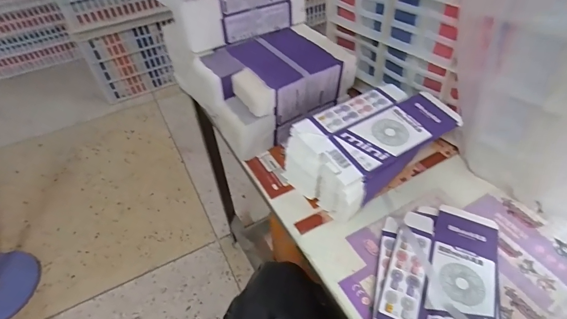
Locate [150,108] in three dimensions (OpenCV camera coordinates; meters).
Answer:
(-0.707, -0.272, 1.800)

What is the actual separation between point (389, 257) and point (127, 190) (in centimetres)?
127.8

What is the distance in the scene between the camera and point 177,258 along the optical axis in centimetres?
121.9

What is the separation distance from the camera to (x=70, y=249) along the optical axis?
1.249 meters

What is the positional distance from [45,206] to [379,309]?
4.864 ft

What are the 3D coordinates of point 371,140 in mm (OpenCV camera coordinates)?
(121, -27, 463)

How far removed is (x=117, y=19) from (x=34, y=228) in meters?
0.994

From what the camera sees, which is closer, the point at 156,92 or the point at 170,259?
the point at 170,259

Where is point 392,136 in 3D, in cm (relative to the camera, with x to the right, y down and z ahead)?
(15.0, -3.2, 46.6)

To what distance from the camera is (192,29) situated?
525 millimetres

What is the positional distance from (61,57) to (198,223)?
1.606 m

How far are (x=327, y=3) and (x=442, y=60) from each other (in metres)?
0.238

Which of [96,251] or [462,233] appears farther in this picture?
[96,251]

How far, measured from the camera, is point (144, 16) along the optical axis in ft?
5.457

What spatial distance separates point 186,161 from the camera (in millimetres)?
1538

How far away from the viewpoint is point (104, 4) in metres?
1.530

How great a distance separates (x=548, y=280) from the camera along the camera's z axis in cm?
40.6

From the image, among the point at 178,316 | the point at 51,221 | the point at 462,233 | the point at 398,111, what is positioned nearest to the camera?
the point at 462,233

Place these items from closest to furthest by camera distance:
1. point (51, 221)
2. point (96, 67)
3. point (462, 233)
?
point (462, 233), point (51, 221), point (96, 67)

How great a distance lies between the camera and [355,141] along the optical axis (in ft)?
1.514

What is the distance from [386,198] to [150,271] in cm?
97.5

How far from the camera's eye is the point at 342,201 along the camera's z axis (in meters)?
0.427

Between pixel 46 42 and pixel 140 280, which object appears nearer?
pixel 140 280
